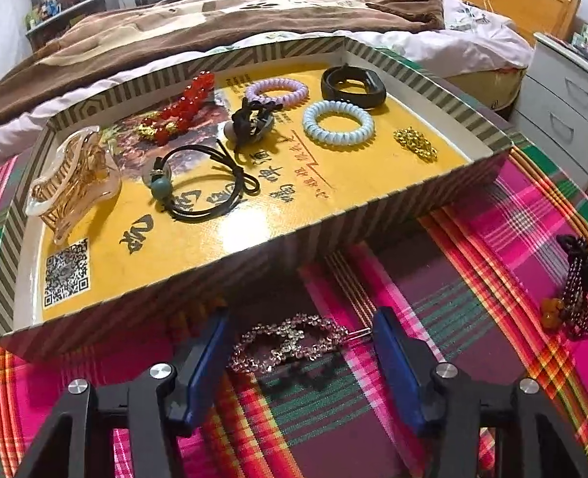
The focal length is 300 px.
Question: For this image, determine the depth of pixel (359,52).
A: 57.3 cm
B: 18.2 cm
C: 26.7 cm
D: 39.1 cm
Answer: C: 26.7 cm

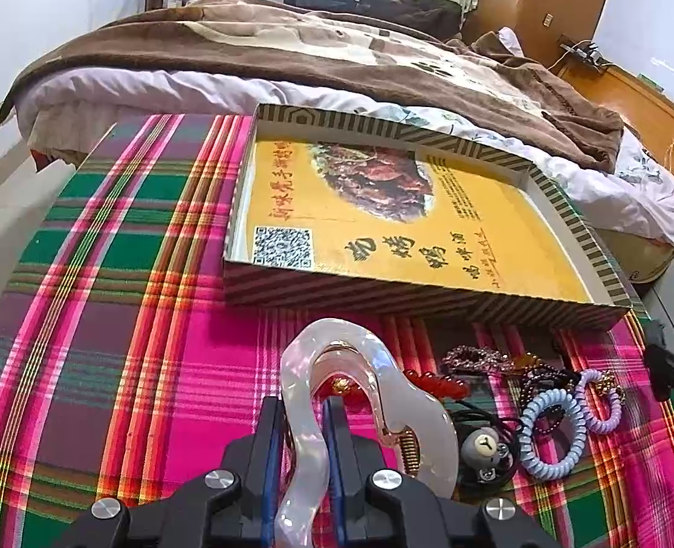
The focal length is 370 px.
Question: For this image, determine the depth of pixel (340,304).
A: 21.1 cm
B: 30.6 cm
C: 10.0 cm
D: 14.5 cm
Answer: A: 21.1 cm

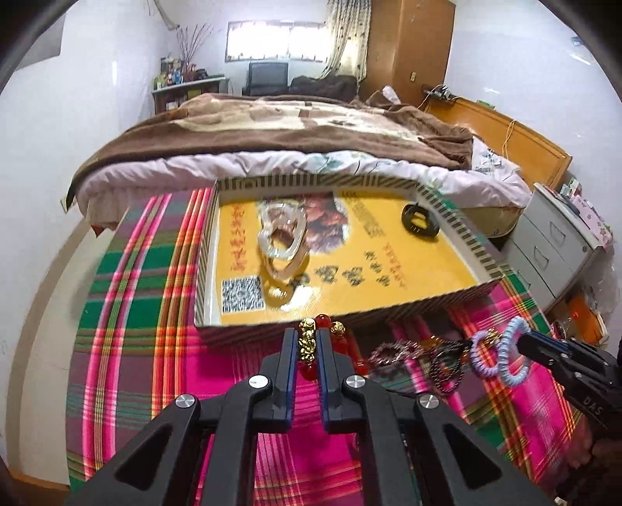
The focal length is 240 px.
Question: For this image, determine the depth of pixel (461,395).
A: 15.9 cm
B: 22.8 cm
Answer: A: 15.9 cm

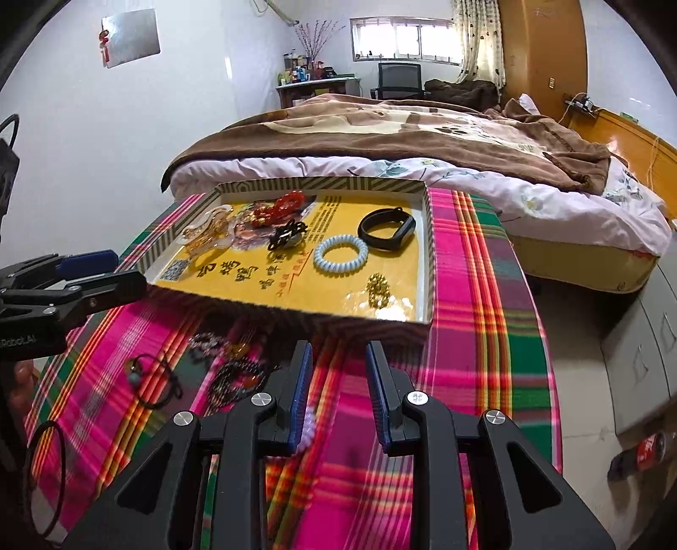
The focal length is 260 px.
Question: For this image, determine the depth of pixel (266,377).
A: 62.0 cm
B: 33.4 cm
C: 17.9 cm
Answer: C: 17.9 cm

